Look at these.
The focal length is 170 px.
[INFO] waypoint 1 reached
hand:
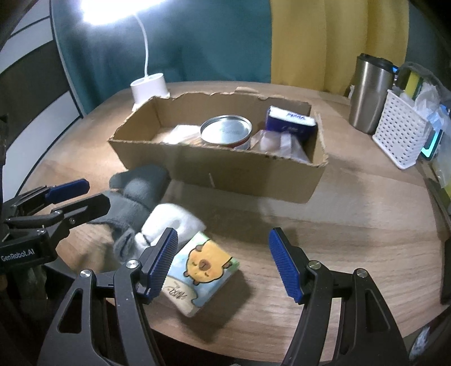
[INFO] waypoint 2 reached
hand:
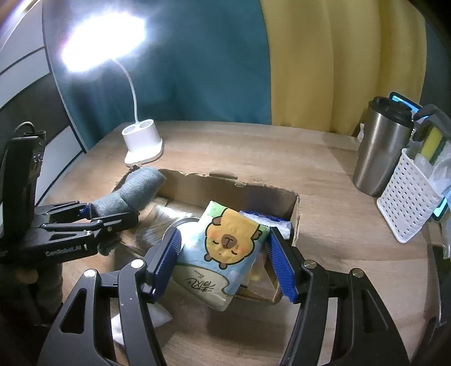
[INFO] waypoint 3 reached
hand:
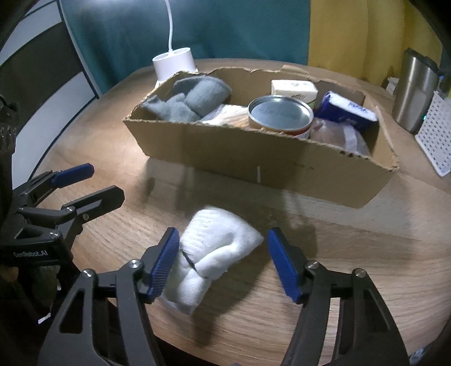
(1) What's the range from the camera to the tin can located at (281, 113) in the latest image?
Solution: 13.0 centimetres
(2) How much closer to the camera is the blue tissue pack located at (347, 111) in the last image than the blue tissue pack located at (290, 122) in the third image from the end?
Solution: 5.4 centimetres
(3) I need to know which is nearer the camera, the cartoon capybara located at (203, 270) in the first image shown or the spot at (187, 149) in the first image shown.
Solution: the cartoon capybara located at (203, 270) in the first image shown
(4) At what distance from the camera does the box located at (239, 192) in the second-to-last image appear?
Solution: 21.2 centimetres
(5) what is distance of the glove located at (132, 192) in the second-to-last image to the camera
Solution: 17.9 centimetres
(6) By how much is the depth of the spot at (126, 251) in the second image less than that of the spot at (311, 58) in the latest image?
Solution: 10.8 centimetres
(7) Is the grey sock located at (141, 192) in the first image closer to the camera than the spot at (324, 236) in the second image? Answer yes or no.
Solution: yes
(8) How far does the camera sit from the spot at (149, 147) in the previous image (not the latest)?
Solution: 40.7 centimetres
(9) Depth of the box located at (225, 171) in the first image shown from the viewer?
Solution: 17.2 centimetres
